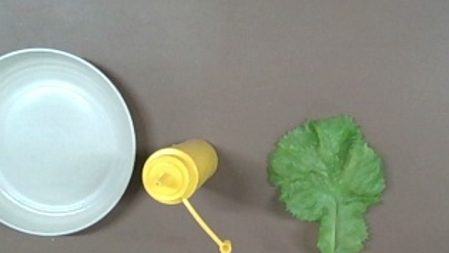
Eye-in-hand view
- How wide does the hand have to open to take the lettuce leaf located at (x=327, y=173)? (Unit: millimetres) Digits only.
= 112
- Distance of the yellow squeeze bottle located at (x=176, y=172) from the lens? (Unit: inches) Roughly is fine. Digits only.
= 18
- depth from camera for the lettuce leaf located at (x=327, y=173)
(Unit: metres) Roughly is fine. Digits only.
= 0.59
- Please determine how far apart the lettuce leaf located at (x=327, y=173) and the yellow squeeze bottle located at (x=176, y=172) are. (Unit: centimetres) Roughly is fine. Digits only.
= 19
